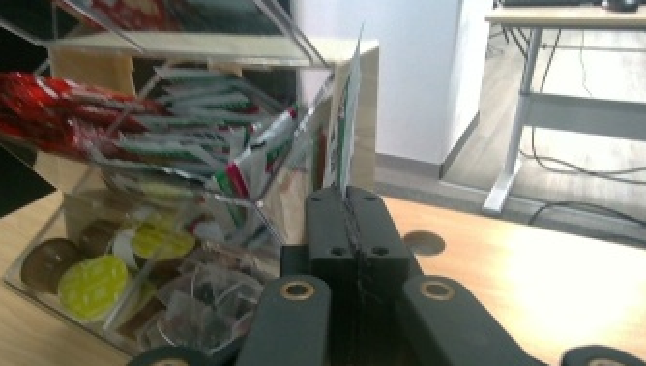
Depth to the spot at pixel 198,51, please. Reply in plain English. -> 0.252 metres.
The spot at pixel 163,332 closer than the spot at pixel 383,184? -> yes
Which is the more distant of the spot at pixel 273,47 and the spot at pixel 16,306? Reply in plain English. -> The spot at pixel 16,306 sits farther back.
